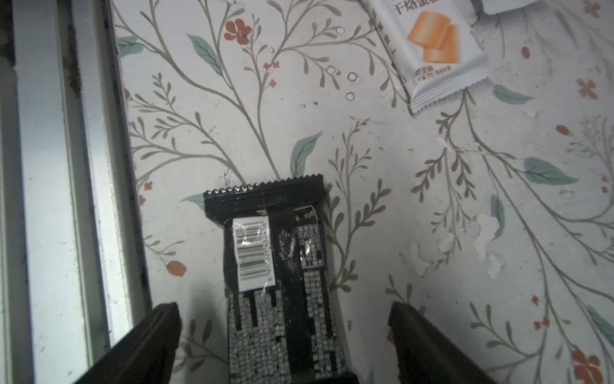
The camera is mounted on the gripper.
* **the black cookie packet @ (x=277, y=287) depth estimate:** 11 cm
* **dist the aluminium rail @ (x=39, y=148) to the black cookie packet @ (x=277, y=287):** 13 cm
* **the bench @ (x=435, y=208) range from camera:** 14 cm
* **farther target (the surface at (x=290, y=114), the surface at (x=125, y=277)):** the surface at (x=290, y=114)
